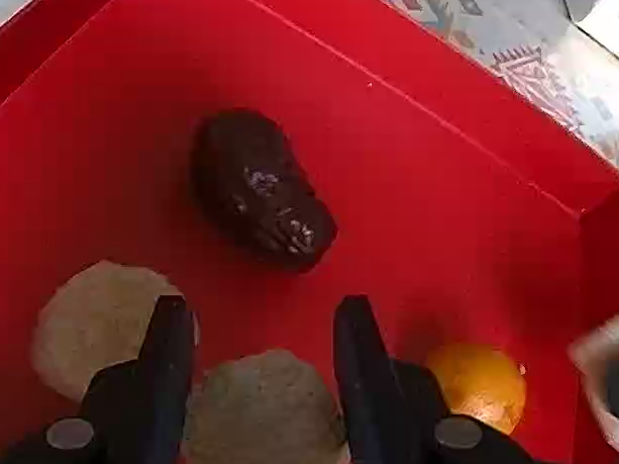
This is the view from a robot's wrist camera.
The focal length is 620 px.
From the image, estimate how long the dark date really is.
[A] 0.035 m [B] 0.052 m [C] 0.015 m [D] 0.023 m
B
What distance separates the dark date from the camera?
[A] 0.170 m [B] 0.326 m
A
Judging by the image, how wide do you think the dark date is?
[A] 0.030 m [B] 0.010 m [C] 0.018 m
A
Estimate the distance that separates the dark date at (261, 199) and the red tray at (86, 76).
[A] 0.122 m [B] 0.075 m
B
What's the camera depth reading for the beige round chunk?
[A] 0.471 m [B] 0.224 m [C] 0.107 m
C
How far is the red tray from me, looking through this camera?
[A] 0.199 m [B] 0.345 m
A
